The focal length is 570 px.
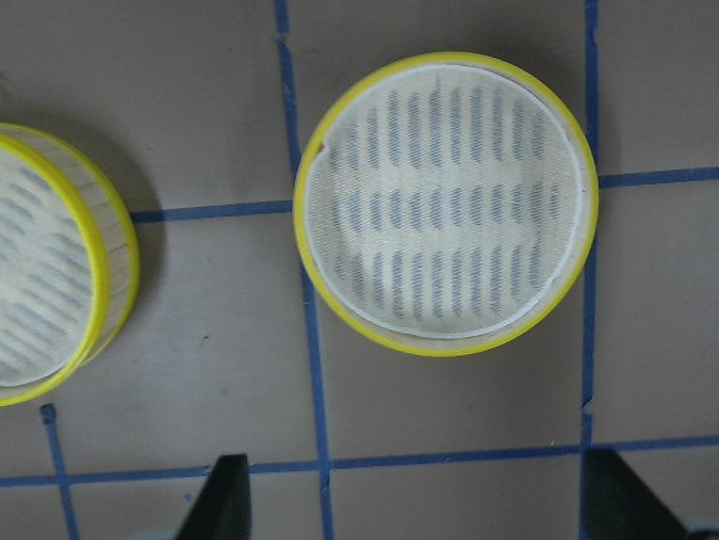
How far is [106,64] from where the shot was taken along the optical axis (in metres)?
0.448

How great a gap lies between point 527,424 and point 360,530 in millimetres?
184

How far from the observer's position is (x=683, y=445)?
0.504 meters

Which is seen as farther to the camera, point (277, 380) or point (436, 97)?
point (277, 380)

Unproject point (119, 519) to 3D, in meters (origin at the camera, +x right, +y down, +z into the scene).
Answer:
(-0.225, 0.234, 0.543)

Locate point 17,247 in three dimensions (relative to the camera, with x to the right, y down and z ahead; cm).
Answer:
(-27.0, -1.8, 45.5)

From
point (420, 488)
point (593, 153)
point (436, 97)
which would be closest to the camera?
point (436, 97)

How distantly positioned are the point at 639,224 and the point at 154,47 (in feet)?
1.351

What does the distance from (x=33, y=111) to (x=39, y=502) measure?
356mm

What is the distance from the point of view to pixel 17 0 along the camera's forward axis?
0.440 metres

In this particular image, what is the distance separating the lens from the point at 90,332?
0.425 metres

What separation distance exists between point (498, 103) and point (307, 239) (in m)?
0.174

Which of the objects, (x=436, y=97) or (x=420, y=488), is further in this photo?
(x=420, y=488)

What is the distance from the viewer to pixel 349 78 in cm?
44.6

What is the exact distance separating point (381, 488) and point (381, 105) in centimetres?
33.8

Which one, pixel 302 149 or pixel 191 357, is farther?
pixel 191 357

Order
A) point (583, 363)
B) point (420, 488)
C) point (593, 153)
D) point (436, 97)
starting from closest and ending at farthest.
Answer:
point (436, 97), point (593, 153), point (583, 363), point (420, 488)

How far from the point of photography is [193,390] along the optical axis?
509 millimetres

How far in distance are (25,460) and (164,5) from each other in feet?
1.378

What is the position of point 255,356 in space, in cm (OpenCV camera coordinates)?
(-9.1, 7.5, 50.0)

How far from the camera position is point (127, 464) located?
0.528 meters

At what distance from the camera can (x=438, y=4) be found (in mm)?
431

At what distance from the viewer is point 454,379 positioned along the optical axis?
0.499m
